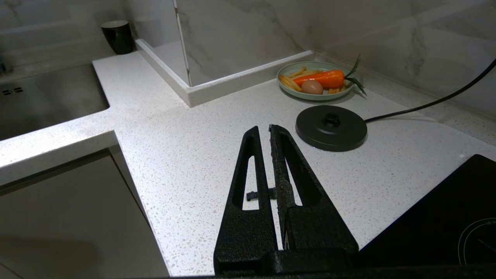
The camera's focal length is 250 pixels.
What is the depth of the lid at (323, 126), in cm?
48.6
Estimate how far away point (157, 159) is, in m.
0.47
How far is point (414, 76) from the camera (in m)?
0.55
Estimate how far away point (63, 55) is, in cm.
88.7
